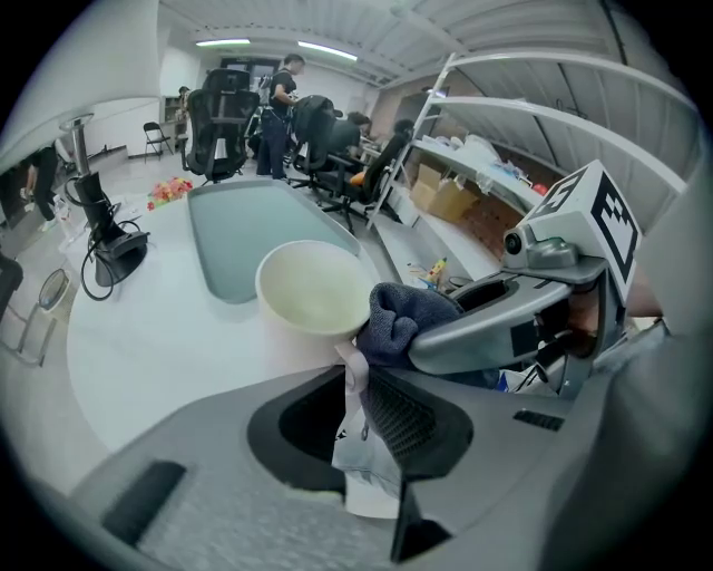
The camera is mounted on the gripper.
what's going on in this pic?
A wrist or gripper camera looks over a white table with a cream mug, a dark blue cloth and a grey-green tray, in a workspace with office chairs, shelves and people in the background.
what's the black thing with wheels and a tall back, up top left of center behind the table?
It's a black office chair.
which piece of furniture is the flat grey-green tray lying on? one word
Table
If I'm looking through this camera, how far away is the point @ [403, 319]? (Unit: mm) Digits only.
98
